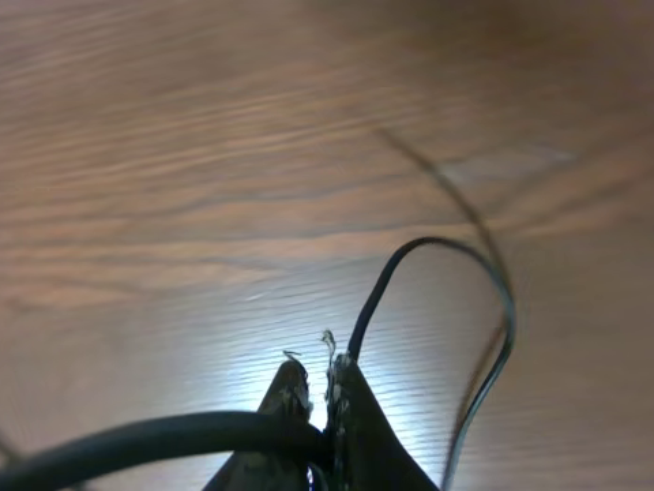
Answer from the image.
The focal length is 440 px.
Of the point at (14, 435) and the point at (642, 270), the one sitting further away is the point at (14, 435).
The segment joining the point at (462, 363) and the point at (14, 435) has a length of 327 millimetres.
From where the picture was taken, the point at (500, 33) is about 261 millimetres away.
